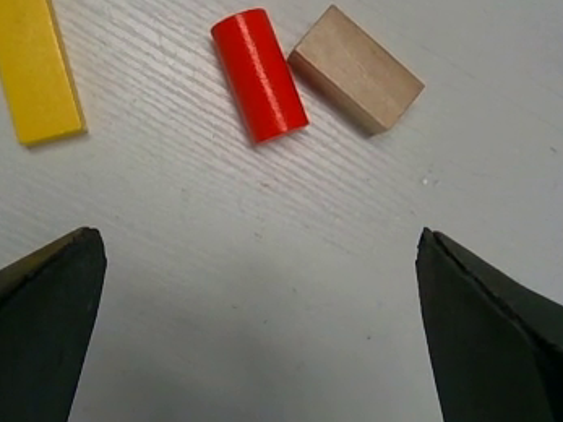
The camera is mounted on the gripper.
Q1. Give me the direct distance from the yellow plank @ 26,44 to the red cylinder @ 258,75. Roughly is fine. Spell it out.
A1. nine centimetres

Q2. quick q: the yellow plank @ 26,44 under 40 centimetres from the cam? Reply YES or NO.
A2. YES

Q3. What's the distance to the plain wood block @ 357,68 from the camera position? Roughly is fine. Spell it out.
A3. twenty-five centimetres

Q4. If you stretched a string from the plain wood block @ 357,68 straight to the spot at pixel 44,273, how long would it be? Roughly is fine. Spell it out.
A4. seventeen centimetres

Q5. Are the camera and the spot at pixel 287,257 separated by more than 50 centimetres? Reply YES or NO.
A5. NO

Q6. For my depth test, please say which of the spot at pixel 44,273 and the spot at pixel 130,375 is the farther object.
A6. the spot at pixel 130,375

